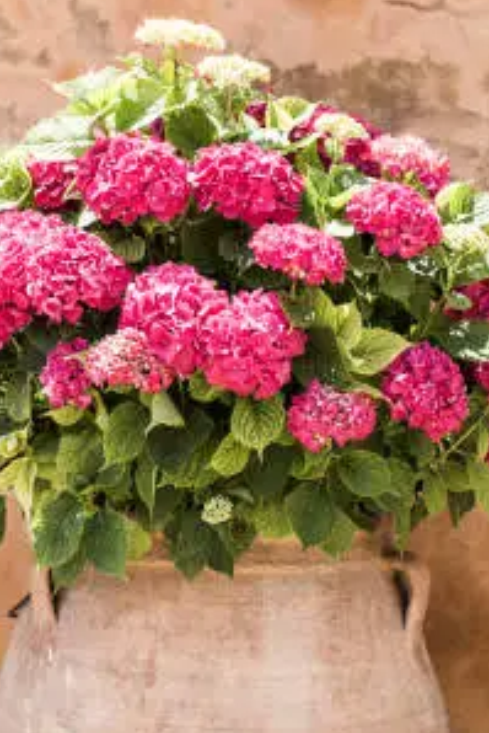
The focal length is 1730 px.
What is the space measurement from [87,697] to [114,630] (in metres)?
0.11

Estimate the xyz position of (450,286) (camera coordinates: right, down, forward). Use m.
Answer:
(0.31, -0.12, 2.66)

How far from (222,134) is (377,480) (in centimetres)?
59

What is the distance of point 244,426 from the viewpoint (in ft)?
7.99

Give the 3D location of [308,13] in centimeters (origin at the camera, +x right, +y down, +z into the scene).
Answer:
(12, -68, 343)

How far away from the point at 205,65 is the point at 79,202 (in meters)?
0.29

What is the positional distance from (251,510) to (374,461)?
0.19 meters

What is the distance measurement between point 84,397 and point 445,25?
4.31 ft

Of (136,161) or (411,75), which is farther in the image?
(411,75)

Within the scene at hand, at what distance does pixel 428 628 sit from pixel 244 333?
1.20 m

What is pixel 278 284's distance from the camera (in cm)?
255

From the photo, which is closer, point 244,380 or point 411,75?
point 244,380

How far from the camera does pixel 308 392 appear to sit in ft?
8.07

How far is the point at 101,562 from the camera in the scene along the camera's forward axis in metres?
2.49

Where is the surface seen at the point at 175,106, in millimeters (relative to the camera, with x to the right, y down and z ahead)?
(-105, -394, 2687)

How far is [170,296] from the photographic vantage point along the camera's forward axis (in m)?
2.39

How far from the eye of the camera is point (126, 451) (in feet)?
8.07

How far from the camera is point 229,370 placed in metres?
2.37

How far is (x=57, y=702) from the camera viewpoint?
8.73ft

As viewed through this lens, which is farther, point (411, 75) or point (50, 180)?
point (411, 75)

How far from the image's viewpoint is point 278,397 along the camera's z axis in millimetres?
2476
